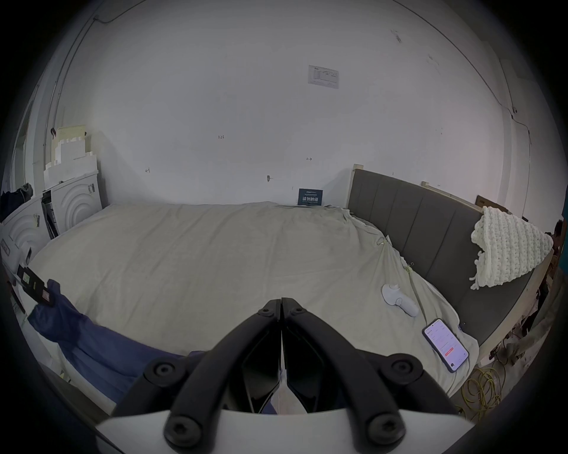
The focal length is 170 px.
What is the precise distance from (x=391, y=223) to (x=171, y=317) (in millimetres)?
860

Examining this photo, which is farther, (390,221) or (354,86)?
(354,86)

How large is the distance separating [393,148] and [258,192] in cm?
114.2

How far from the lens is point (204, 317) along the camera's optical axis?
329 millimetres

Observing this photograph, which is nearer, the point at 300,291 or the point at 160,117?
the point at 300,291

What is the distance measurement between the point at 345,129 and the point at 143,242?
1360 mm

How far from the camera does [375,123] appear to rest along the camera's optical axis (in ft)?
3.263

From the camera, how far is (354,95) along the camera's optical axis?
0.899 metres

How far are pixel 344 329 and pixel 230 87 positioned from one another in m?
1.372

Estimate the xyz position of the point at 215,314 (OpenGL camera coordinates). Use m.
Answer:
(-0.163, -0.205, -0.342)

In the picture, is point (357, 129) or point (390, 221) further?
point (357, 129)

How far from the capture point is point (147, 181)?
1.020 m

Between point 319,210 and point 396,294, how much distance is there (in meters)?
0.750

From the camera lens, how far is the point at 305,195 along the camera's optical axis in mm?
1198

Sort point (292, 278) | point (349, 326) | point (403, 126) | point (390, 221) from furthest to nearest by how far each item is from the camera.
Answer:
1. point (403, 126)
2. point (390, 221)
3. point (292, 278)
4. point (349, 326)

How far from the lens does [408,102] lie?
2.944 ft

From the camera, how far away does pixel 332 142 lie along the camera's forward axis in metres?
1.052

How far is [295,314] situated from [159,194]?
1.441 m

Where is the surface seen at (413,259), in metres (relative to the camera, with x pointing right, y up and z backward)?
(0.483, -0.121, -0.501)

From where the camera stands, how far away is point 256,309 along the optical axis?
37.1 centimetres

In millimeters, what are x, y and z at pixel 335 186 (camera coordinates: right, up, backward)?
(379, 303, -1186)

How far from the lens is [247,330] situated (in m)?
0.068

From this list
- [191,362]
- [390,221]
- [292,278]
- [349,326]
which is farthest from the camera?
[390,221]
